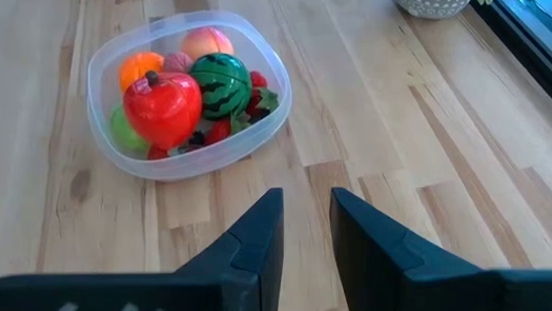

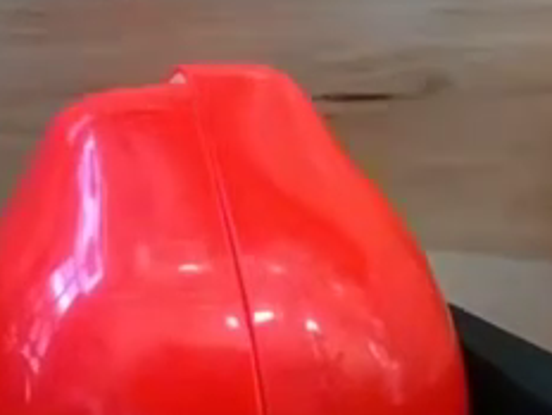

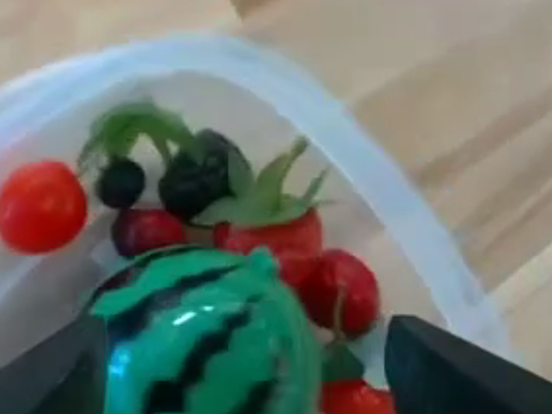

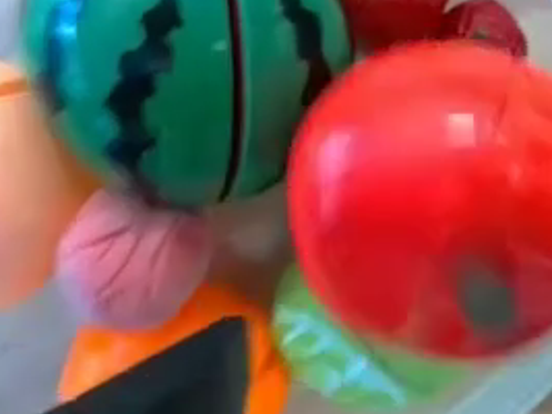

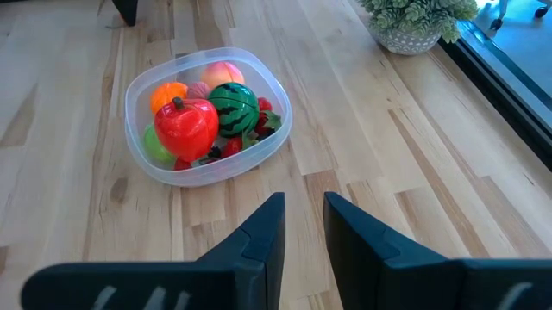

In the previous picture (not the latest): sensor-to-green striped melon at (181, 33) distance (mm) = 112
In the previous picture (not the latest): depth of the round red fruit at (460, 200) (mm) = 90
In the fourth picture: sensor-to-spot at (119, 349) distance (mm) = 138
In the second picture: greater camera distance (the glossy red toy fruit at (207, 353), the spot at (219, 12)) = spot at (219, 12)
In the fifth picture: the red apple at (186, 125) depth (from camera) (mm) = 249
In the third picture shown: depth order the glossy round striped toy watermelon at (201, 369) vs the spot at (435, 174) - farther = spot at (435, 174)
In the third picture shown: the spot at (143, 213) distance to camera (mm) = 177
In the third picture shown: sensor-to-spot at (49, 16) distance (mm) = 184
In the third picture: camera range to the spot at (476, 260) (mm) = 243
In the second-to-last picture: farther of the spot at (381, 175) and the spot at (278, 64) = spot at (278, 64)
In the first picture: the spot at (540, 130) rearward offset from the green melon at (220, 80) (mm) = 54
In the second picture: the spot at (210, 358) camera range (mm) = 68
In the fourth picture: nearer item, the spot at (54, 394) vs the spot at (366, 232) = spot at (366, 232)
